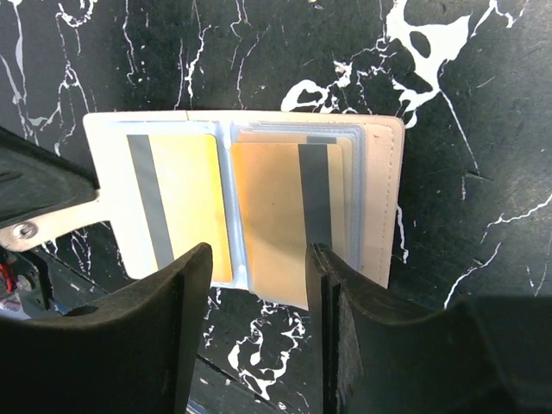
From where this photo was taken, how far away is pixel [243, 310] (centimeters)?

The depth is 21.5cm.

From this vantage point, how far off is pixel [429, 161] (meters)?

The camera is 0.130m from pixel [429, 161].

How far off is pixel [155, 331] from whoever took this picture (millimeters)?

74mm or so.

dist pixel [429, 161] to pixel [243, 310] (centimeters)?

Around 14.3cm, point to point.

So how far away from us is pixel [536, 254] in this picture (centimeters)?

I'd say 12.7cm.

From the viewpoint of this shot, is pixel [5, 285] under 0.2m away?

no

